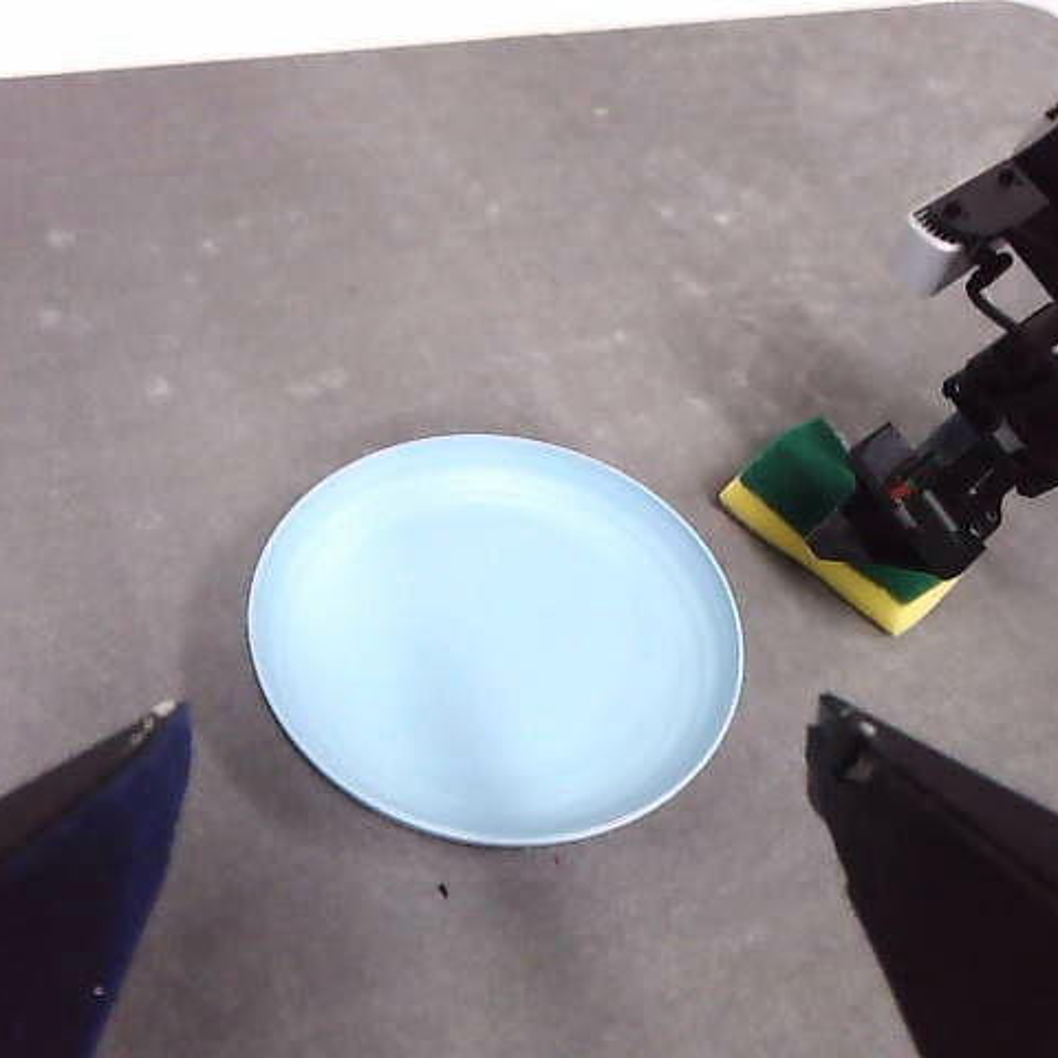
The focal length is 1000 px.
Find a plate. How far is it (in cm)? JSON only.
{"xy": [497, 644], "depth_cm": 42.4}
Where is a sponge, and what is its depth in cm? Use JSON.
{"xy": [796, 483], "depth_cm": 46.0}
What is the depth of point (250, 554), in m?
0.445
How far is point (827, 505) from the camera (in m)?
0.452
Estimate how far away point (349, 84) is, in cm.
74.5
